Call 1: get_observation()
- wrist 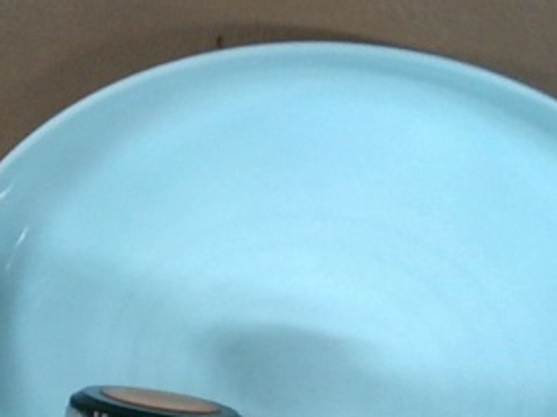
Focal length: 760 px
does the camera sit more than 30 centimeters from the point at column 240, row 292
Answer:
Nope
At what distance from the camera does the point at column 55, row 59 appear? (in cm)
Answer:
15.6 centimeters
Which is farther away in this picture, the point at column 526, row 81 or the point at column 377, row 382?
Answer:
The point at column 377, row 382
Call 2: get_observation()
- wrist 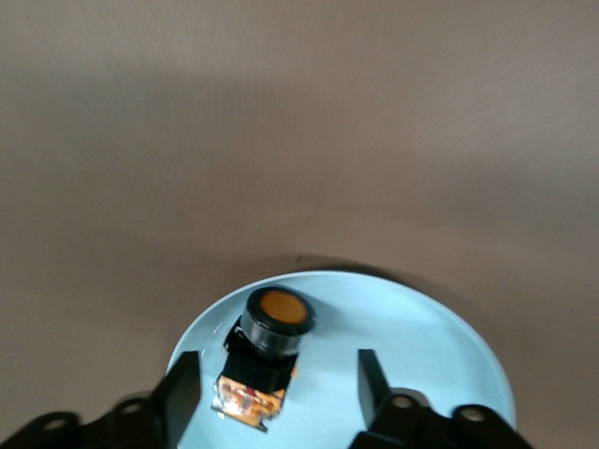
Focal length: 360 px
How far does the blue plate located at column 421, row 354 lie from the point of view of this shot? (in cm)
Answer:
19.3 centimeters
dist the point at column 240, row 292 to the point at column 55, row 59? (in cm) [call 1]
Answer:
6.5 centimeters
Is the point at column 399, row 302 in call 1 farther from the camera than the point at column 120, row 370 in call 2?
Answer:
Nope
